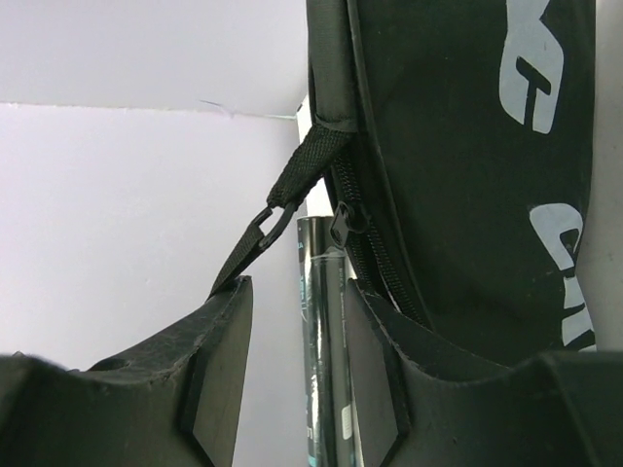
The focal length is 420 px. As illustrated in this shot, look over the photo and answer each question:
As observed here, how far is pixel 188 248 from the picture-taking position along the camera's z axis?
0.721m

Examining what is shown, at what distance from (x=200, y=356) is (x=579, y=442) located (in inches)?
2.46

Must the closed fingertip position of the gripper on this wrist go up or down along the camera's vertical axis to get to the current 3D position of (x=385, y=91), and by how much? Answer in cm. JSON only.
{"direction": "up", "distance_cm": 6.9}

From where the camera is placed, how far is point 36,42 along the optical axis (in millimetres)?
568

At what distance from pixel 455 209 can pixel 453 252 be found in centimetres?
1.8

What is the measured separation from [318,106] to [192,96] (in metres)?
0.666

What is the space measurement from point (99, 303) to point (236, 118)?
406mm

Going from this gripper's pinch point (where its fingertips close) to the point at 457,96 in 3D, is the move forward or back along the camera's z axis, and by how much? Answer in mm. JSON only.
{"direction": "forward", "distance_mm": 30}

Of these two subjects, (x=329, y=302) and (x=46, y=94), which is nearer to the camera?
(x=329, y=302)

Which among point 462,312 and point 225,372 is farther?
point 462,312

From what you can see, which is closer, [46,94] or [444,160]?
[444,160]

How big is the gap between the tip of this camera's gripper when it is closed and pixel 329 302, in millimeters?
460

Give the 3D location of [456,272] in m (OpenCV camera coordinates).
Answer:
(0.062, 0.017, 0.182)

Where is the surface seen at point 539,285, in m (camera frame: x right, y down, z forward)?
(0.116, 0.026, 0.214)

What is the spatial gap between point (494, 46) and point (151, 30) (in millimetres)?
529

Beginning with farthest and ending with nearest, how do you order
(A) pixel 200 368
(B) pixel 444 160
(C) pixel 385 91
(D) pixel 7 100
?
(D) pixel 7 100, (B) pixel 444 160, (C) pixel 385 91, (A) pixel 200 368

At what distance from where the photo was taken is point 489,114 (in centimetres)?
19.4

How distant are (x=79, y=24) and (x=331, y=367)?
0.577 meters

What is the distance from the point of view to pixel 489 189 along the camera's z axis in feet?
0.640

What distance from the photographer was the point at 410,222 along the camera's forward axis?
0.545ft

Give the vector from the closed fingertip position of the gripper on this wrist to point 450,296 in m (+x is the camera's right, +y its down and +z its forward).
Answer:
(0.065, 0.009, 0.033)

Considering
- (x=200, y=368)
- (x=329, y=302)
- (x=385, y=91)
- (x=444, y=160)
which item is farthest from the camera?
(x=329, y=302)

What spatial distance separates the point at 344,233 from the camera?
145 mm

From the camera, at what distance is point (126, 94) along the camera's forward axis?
2.312 ft

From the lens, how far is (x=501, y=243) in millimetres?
198

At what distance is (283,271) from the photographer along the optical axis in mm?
762

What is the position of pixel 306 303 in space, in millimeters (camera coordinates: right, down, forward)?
(-8, 101, 613)
